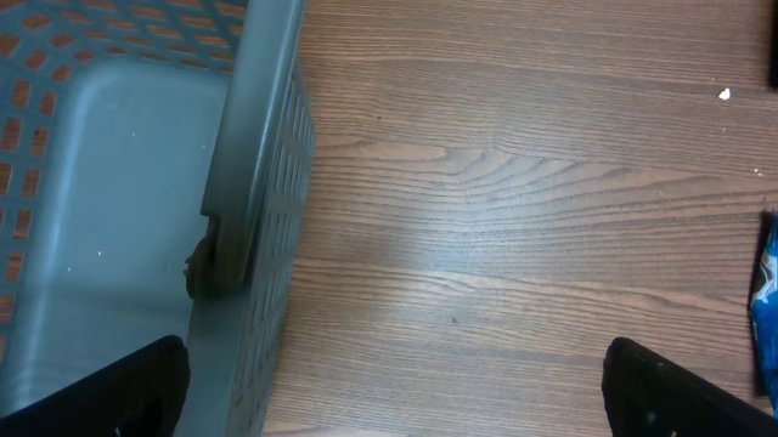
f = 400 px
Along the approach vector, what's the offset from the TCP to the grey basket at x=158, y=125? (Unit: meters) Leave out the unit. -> 0.317
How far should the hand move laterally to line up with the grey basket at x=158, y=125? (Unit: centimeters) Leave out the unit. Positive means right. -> -23.1
